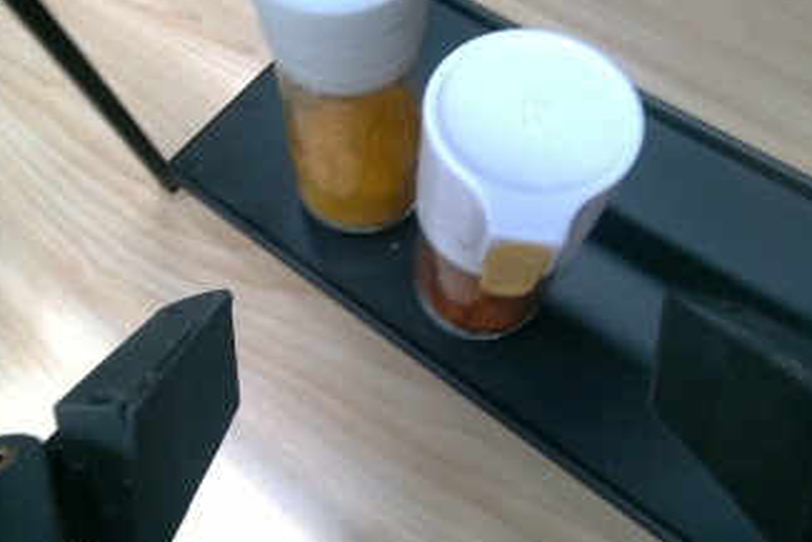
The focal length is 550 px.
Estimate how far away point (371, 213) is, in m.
0.256
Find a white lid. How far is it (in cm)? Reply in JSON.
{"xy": [343, 23], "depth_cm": 15.5}
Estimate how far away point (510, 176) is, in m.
0.139
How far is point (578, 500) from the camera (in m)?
0.241
